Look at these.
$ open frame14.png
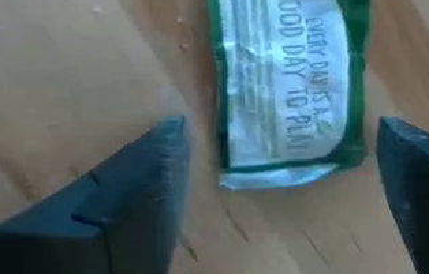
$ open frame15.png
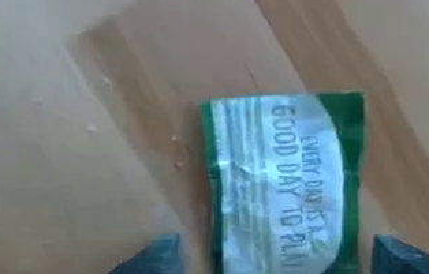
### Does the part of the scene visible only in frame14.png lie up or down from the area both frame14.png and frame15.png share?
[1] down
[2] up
[1] down

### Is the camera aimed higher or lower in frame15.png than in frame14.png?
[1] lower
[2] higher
[2] higher

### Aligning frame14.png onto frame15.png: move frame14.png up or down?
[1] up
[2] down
[2] down

